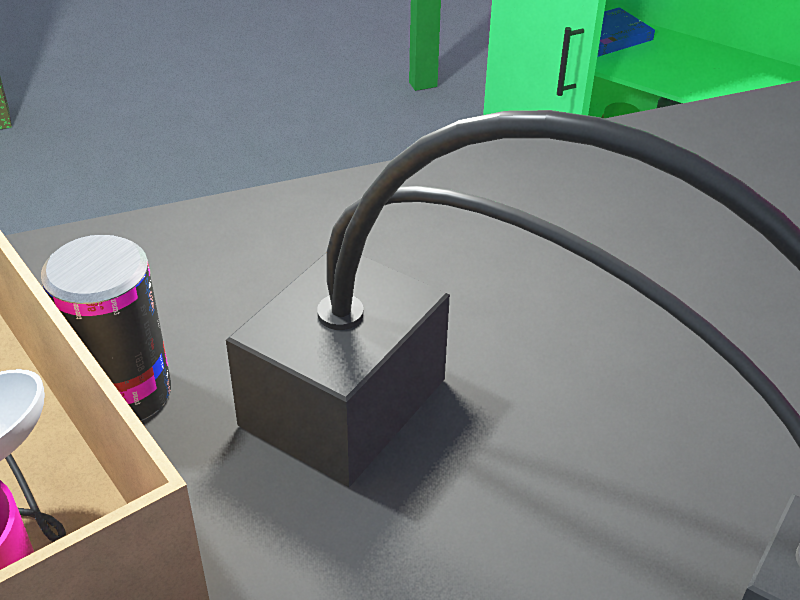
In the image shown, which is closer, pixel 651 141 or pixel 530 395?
pixel 651 141

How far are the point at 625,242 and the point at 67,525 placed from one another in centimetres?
49.5

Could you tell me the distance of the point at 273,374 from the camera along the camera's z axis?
0.653m

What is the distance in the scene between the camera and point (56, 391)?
0.719 m

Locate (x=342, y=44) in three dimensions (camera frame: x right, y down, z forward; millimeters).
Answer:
(-167, -740, 3011)

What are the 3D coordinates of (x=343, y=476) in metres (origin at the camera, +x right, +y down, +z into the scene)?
(-0.037, 0.115, 0.674)

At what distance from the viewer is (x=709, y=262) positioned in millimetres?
858

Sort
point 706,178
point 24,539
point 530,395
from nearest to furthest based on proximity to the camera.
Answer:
point 706,178 → point 24,539 → point 530,395

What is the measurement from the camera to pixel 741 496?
26.76 inches

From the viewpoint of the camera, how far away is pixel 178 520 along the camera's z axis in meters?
0.544

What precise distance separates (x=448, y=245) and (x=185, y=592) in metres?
0.389

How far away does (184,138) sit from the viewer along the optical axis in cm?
263.5

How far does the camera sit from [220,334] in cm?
78.6

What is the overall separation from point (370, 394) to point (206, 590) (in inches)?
5.96

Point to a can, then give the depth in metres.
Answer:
(113, 314), 0.648 metres

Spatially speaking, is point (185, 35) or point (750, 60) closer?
point (750, 60)

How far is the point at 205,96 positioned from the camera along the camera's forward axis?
2.787m

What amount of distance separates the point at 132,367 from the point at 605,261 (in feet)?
1.042
